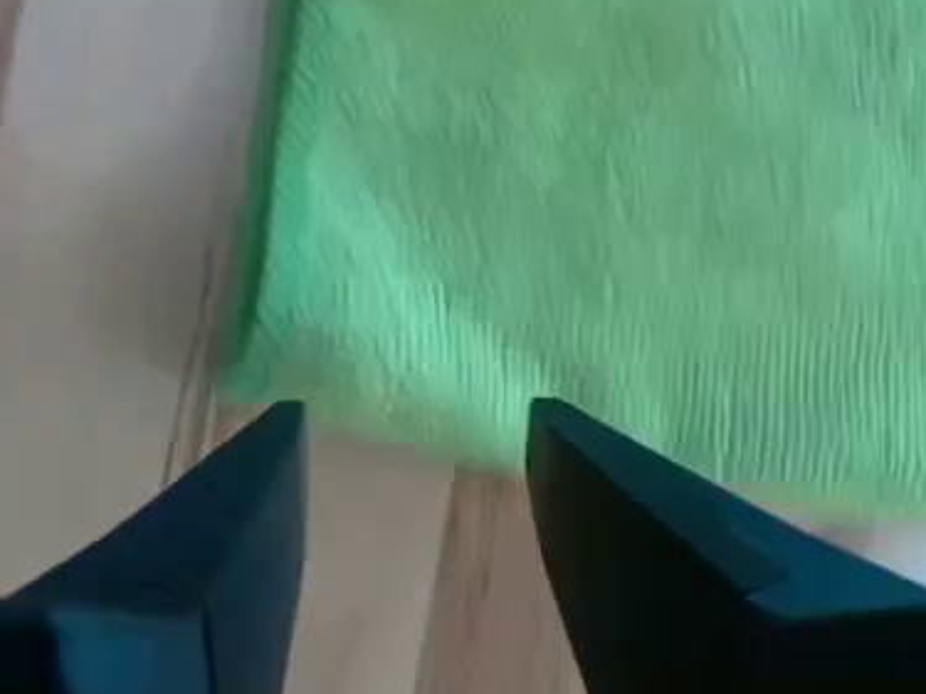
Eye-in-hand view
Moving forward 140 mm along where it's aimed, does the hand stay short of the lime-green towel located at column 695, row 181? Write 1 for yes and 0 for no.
0
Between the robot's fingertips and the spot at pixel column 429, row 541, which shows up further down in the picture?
In the picture, the spot at pixel column 429, row 541 appears further down.
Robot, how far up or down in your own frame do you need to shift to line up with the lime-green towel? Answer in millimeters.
23 mm up in the wrist view.
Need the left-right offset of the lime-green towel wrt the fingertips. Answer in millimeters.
56 mm to the right, approximately.
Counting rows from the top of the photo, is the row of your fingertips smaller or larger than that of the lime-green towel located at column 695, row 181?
The row number is larger for the fingertips.
